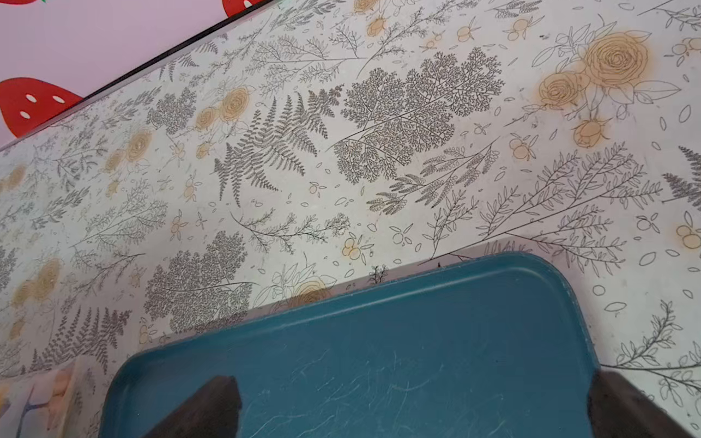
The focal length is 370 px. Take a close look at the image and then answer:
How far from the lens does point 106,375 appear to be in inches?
15.43

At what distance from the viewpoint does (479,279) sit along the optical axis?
0.230m

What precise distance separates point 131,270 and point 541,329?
0.395 meters

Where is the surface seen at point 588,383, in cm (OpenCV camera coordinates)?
(12.7, 8.2, 18.3)

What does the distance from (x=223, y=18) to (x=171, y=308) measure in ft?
1.166

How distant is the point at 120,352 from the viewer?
392 millimetres

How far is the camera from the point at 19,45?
552mm

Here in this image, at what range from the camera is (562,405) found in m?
0.187

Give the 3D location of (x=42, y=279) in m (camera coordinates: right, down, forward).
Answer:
(-0.350, 0.062, 0.499)

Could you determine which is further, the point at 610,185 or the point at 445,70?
the point at 445,70

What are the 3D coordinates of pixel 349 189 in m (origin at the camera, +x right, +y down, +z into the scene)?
(0.002, -0.024, 0.312)

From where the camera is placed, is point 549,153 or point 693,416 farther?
point 549,153

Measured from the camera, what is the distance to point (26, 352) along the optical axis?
466 millimetres

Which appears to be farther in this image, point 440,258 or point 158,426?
point 440,258

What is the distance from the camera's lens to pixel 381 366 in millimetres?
246

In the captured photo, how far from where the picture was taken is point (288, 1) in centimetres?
43.8

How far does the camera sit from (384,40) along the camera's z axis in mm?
343

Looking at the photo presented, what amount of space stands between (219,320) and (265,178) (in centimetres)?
12.2

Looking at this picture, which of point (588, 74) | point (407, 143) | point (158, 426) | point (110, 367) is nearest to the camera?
point (158, 426)

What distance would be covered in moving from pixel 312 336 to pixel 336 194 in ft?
0.349

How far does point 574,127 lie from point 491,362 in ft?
0.514

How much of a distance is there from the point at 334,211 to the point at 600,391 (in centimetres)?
24.2

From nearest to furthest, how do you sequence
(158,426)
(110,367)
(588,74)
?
1. (158,426)
2. (588,74)
3. (110,367)
